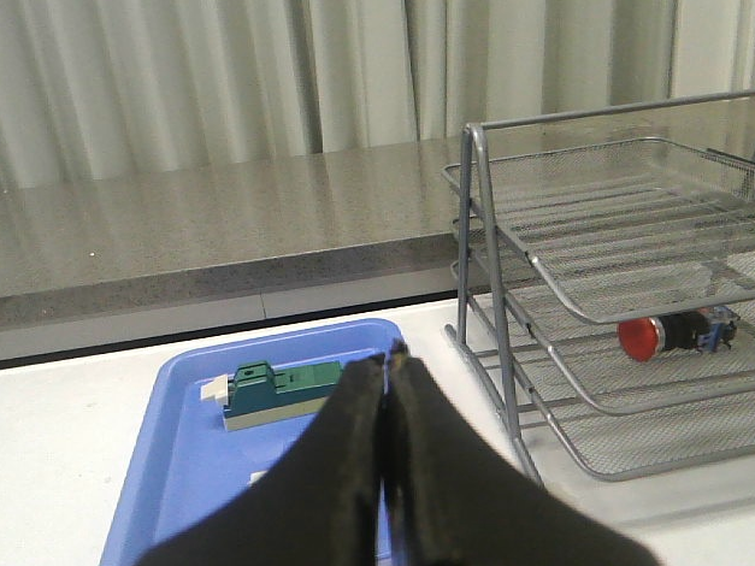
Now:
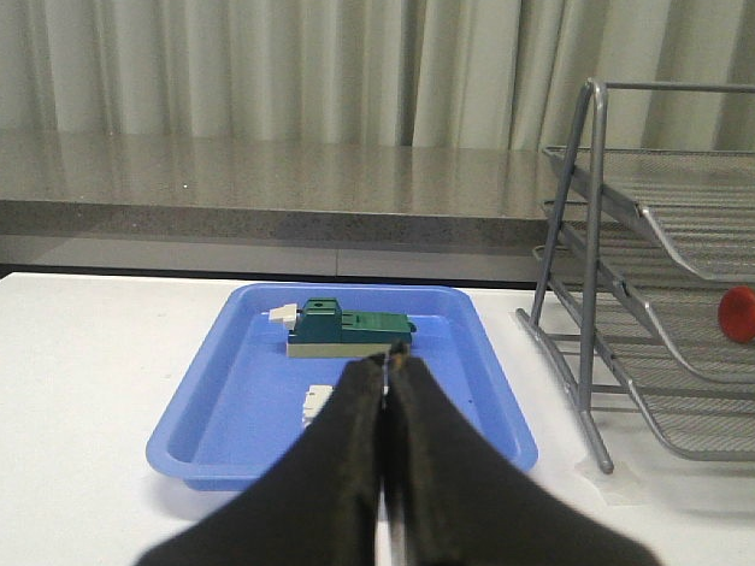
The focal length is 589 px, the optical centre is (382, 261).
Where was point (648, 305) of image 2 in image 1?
[551, 348]
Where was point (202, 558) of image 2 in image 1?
on the gripper
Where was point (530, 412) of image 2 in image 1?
hidden
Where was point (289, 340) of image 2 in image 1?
[225, 414]
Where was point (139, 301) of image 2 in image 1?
[65, 392]
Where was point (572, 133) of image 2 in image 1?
[462, 169]
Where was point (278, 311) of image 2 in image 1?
[209, 387]
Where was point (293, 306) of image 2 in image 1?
[223, 378]
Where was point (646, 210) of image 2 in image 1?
[535, 259]
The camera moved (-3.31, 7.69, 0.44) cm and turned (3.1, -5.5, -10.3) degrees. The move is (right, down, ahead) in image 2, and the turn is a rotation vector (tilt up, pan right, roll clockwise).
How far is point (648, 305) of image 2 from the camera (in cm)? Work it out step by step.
Same point in image 1: (551, 348)
Lens distortion: small
Without the rotation = (551, 348) rotated by (-3.1, 5.5, 10.3) degrees = (594, 419)
Disparity in y = 419 − 305 = 114 px
Pixels from centre = 419 − 261 = 158 px
Depth = (focal length × move down − pixels from centre × move ahead) / disparity = (589 × 7.69 − 158 × 0.44) / 114 = (4529.41 − 69.52) / 114 = 4459.89 / 114 = 39.1 cm
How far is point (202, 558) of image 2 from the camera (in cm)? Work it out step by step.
Same point in image 1: it moves with the camera, so can't triangulate
Depth ≈ 5.8 cm
